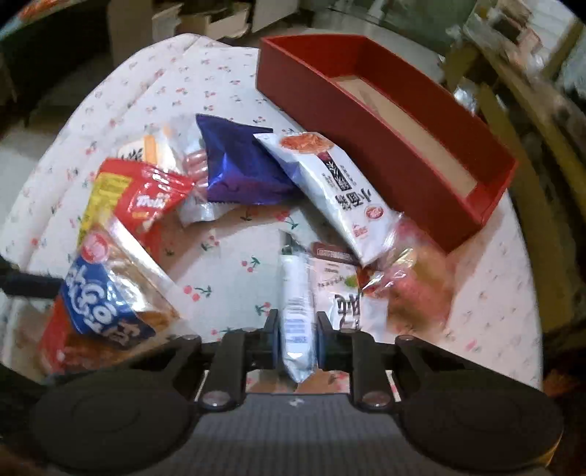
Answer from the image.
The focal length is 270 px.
Q1. From this vantage point, how far off is the white noodle packet near <330, 182>?
A1. 198 mm

Q2. The silver-white wafer packet near <295, 293> — depth?
A2. 120 mm

Q3. Please tell me the depth of the red box near <366, 120> as seen from the camera.
A3. 203 mm

Q4. how far is it the dark blue packet near <238, 171> to the white noodle packet near <330, 182>
A4. 68 mm

Q5. Find the distance between the dark blue packet near <238, 171> and the camera.
A5. 185 mm

Q6. Can you tell how far the surface at <193, 79> is from the camera?
A6. 276 mm

Q7. Less than 130 mm between the lens and the surface at <472, 224>?
A7. no

